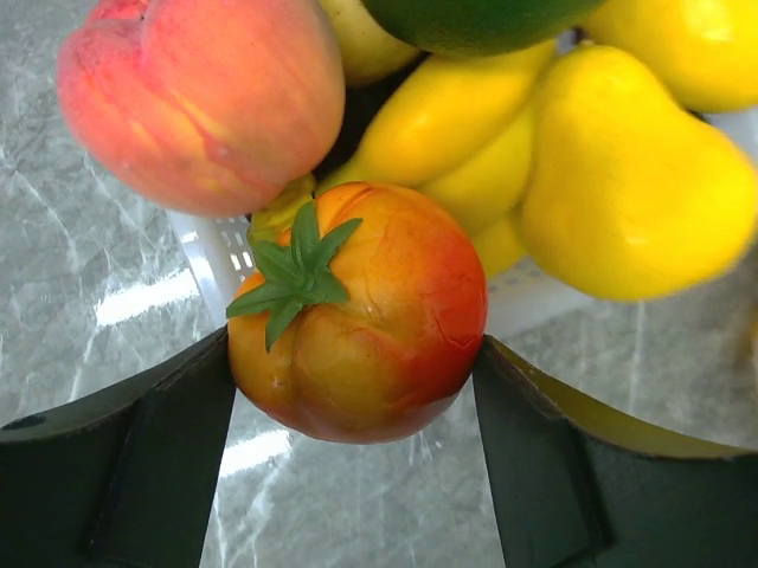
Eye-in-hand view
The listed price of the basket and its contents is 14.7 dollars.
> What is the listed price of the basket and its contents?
The listed price is 14.7 dollars.
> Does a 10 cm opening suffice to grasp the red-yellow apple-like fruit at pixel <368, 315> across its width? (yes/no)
Yes.
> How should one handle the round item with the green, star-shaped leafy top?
It should be held gently but securely around its sides, without pulling on the green top.
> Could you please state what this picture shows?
The picture shows a red-orange, tomato-like object between the dark fingers of a gripper, with a basket of assorted fruit-like items behind it.
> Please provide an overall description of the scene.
A tomato-like object with a green leafy top is positioned between two dark gripper fingers. Behind it, a pale basket holds several fruit-like items, including a pinkish peach-like one and a number of yellow ones. The basket rests on a grey surface with pale, marble-like veining.
